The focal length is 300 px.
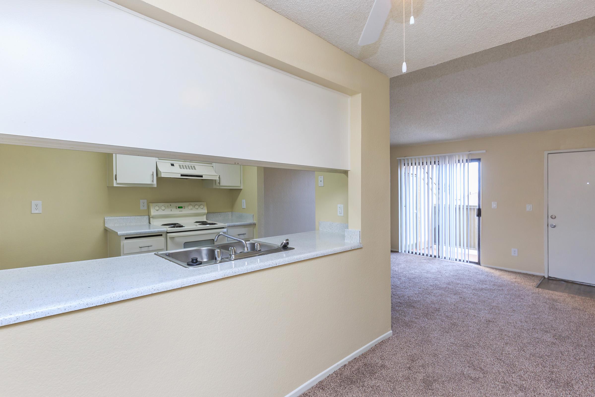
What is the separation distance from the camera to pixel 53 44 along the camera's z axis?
3.74 feet

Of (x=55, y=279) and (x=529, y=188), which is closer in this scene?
(x=55, y=279)

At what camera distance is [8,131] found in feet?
3.48

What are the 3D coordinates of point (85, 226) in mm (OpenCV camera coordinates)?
(-2338, 304, 3312)

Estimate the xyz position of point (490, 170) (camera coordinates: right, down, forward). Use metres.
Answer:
(3.27, -0.48, 5.08)

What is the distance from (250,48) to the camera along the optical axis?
1.65m

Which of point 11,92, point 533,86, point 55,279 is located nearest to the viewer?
point 11,92

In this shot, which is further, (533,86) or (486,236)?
(486,236)

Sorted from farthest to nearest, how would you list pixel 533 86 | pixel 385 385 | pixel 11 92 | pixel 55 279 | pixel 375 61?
pixel 533 86
pixel 375 61
pixel 385 385
pixel 55 279
pixel 11 92

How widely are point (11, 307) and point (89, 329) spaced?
26 cm

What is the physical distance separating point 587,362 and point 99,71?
12.1 feet

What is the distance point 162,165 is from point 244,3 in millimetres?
2392

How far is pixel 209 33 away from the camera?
1504 mm

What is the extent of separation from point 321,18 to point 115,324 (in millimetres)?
1921

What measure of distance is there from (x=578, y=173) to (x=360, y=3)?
4.60 metres

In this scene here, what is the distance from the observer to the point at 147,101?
1.37 metres

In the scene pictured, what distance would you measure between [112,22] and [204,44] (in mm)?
419

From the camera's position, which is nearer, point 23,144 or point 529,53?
point 23,144

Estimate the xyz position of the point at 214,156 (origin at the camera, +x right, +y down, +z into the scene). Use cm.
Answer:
(-45, -23, 163)

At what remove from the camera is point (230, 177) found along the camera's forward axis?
4.29 m

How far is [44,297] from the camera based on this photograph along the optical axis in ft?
3.71

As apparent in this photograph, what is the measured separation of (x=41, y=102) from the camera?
1122mm

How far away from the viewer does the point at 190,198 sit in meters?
4.19
